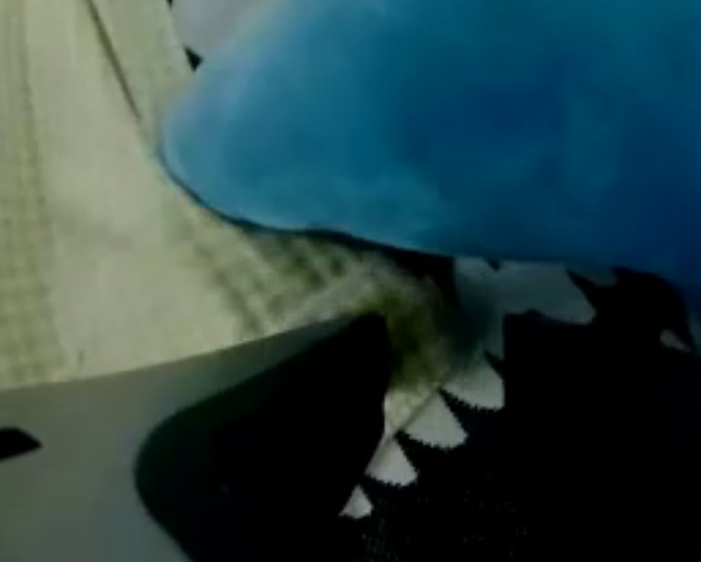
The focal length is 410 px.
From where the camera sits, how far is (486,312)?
0.414ft

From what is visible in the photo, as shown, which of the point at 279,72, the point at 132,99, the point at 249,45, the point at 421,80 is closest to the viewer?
the point at 421,80

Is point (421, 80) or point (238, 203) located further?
point (238, 203)

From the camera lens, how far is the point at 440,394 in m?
0.128

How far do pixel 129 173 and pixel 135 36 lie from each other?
0.051 meters

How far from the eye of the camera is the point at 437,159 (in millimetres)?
74

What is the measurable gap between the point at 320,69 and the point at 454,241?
0.053 m

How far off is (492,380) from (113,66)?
0.531 ft

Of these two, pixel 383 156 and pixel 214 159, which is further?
pixel 214 159

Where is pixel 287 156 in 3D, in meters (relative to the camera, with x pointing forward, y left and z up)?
(0.095, 0.015, 0.028)

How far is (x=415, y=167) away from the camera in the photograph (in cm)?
7.8

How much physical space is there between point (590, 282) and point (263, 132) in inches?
4.32

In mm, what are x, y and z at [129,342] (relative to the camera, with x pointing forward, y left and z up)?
(125, 64, -21)

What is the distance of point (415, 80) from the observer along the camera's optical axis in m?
0.066

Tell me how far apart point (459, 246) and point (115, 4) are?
152mm

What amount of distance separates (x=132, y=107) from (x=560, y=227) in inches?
5.26

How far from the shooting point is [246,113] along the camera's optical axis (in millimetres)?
97

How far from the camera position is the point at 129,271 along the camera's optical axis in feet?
0.407

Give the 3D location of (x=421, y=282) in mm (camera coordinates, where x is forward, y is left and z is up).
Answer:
(126, -21, -1)

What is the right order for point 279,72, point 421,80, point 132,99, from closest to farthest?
point 421,80
point 279,72
point 132,99

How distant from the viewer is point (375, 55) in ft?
0.223

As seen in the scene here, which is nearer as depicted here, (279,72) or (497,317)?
(279,72)

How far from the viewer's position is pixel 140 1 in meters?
0.127
